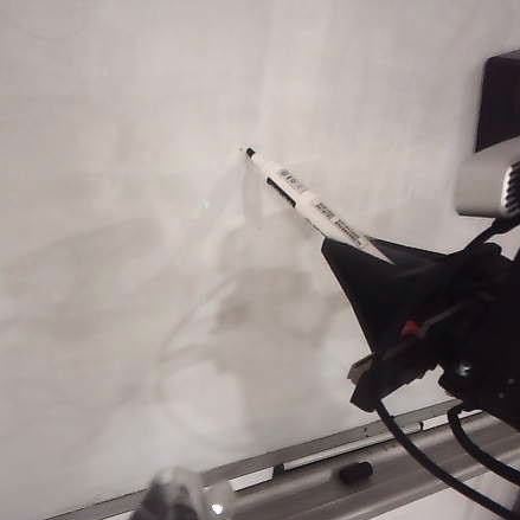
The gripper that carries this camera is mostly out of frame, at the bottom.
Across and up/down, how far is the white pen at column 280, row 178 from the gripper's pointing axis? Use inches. right: 2.1 in, up: 2.9 in
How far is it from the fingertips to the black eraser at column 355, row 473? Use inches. 14.9 in
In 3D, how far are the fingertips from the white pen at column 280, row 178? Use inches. 9.1 in
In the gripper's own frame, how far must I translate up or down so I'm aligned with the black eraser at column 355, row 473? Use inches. down: 9.5 in
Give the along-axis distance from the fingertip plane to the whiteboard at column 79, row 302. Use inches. 6.1 in
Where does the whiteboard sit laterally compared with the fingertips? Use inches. left: 3.1 in
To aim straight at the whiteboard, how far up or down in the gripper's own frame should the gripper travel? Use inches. up: 0.1 in
